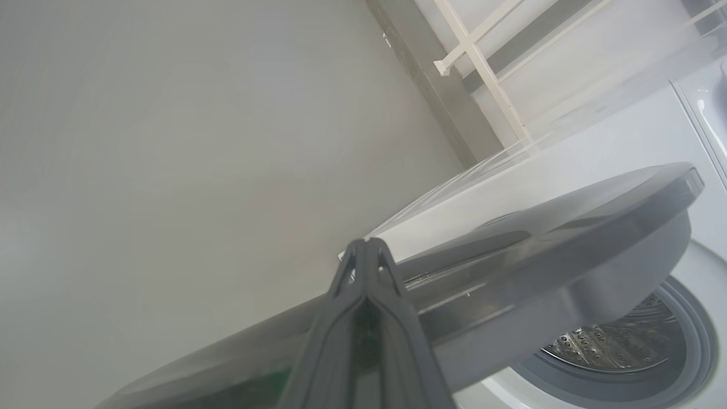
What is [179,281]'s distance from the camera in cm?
58.3

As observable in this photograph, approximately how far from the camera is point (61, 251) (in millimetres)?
502

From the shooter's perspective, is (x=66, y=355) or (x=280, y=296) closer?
(x=66, y=355)

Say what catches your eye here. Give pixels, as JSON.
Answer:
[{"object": "pale wall", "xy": [159, 128]}, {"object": "door", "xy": [543, 236]}]

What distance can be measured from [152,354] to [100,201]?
275mm

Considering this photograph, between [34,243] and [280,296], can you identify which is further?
[280,296]

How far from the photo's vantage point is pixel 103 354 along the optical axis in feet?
1.616

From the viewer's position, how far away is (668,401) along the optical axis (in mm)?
408

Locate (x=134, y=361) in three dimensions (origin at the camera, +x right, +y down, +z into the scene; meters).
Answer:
(-0.364, 0.251, 0.510)

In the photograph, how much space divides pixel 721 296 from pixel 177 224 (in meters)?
0.800

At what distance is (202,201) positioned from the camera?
64.3cm

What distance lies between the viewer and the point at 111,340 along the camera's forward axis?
1.652 ft

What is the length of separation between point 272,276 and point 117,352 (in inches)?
10.84

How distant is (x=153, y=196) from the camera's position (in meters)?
0.596

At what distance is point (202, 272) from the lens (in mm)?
609

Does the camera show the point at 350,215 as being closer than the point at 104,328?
No

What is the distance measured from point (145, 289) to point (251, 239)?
20.0 centimetres

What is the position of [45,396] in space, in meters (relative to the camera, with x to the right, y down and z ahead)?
(-0.450, 0.273, 0.440)
